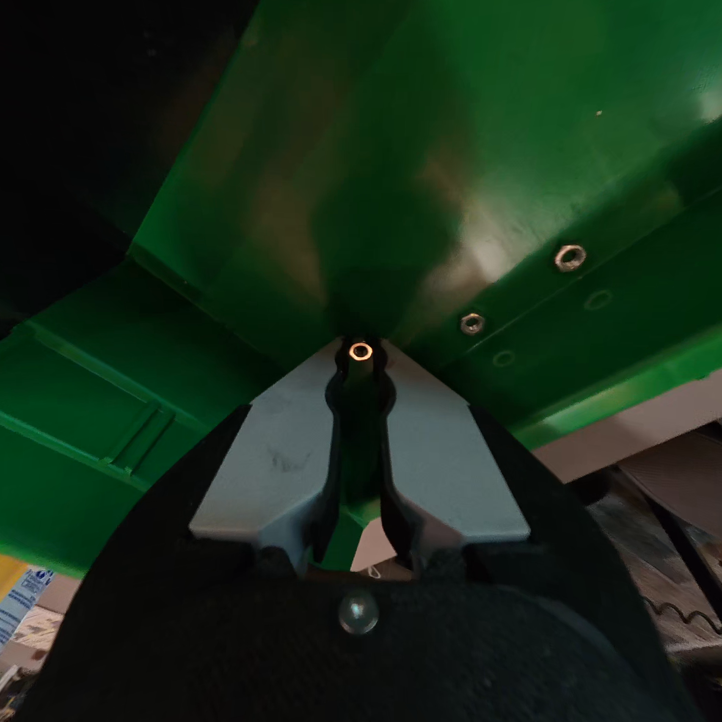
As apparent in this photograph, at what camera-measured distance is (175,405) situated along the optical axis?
122 millimetres

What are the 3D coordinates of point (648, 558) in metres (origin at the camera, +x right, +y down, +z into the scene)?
(1.378, 0.957, 1.607)

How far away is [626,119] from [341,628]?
146mm

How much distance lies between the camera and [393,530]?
75mm

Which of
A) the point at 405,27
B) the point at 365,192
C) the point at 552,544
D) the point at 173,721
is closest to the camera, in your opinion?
the point at 173,721

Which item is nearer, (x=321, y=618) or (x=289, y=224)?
(x=321, y=618)

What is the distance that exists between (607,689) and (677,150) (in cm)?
13.9

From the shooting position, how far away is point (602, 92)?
99 millimetres

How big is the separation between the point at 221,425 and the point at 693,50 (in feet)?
0.518

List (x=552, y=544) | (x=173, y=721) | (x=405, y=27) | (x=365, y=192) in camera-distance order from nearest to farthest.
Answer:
(x=173, y=721) → (x=552, y=544) → (x=405, y=27) → (x=365, y=192)

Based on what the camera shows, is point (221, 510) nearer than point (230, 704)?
No

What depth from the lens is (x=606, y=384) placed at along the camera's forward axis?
0.102 metres

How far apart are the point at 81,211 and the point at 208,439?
0.069 meters

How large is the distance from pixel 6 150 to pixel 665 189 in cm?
16.8

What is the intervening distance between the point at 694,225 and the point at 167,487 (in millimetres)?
166

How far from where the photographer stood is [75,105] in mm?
66

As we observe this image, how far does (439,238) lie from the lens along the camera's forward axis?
0.127 m

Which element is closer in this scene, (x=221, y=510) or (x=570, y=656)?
(x=570, y=656)

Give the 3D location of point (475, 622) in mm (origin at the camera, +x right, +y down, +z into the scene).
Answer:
(16, 37, 47)

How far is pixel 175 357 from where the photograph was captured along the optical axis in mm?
132

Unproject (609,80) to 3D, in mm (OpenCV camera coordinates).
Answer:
(69, -78, 98)

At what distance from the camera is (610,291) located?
0.387 feet

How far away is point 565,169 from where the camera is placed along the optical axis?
11.1 centimetres
